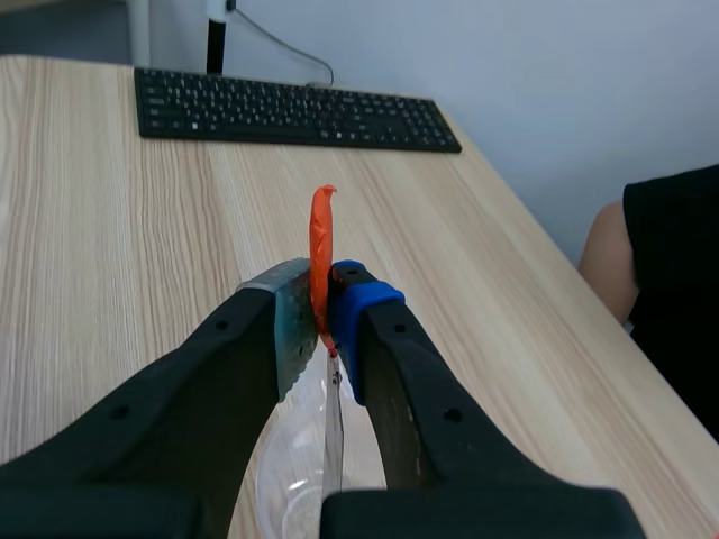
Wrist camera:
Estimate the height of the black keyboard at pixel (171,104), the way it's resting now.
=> 0.8 inches.
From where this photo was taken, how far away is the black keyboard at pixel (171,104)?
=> 18.9 inches.
